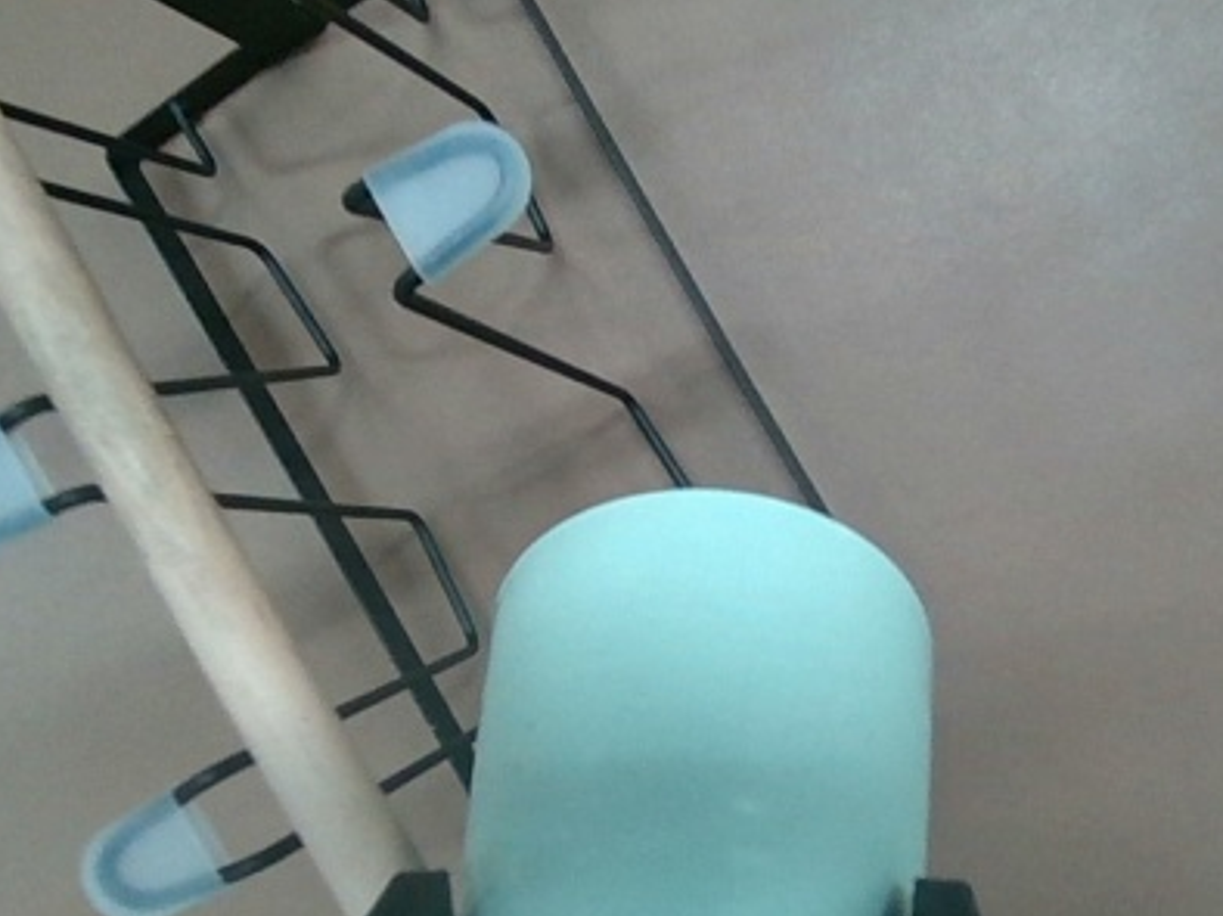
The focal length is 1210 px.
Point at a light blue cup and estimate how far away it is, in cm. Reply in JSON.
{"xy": [693, 849], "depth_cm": 13.5}
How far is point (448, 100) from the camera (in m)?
0.344
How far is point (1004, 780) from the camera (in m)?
0.339
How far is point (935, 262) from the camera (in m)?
0.328
